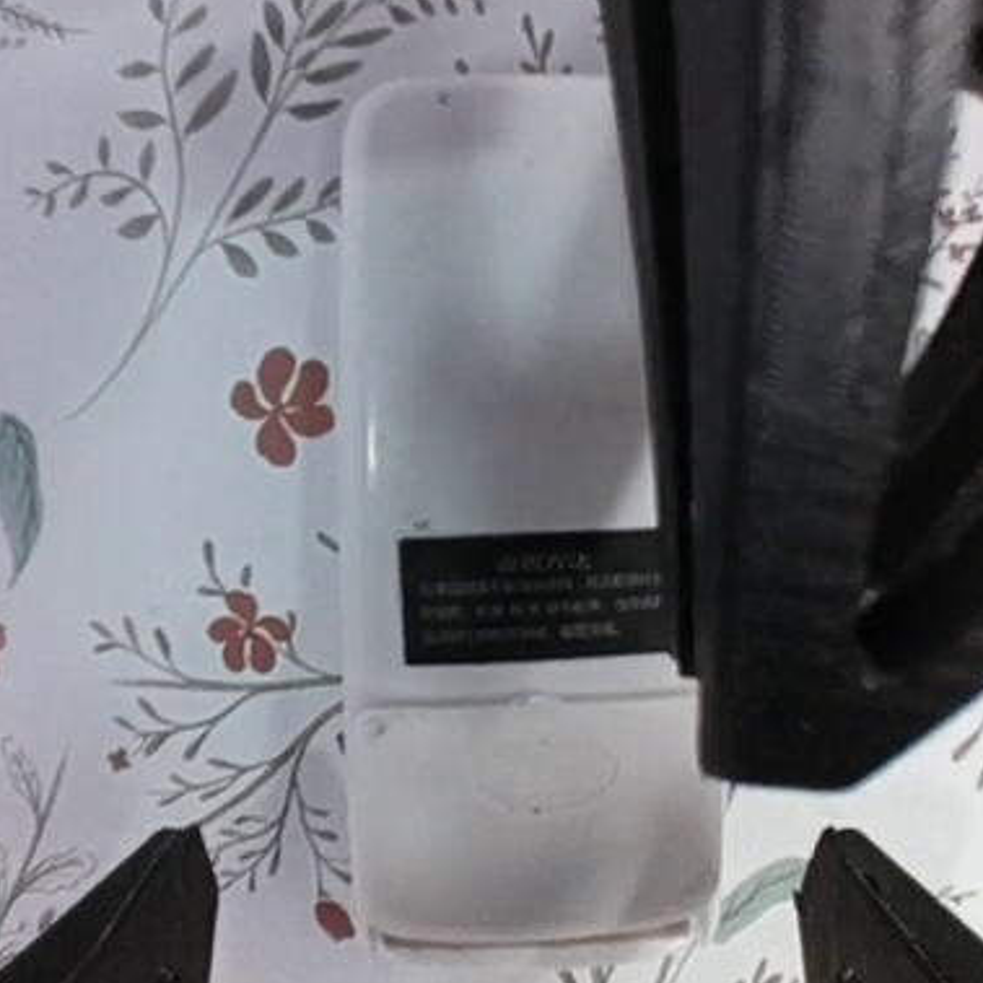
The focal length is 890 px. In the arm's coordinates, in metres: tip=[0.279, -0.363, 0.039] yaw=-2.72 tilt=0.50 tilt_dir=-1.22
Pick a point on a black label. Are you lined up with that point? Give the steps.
Black label: pixel (488, 597)
Where the gripper would land: (504, 841)
Gap right in the picture ≈ -0.002 m
Gap up in the picture ≈ 0.033 m
Picture right, in the arm's axes = (cos(yaw), sin(yaw)) = (cos(-2.72), sin(-2.72)) = (-0.912, -0.409)
Picture up, in the arm's axes = (-sin(yaw), cos(yaw)) = (0.409, -0.912)
Move = gap right × picture right + gap up × picture up = -0.002 × (-0.912, -0.409) + 0.033 × (0.409, -0.912) = (0.015, -0.029) m
Target = tip + move = (0.279, -0.363) + (0.015, -0.029) = (0.294, -0.392) m
Length of the move = √(0.015² + (-0.029)²) = 0.033 m
Lined up (within 0.02 m)? 0.033 ≥ 0.02, so no
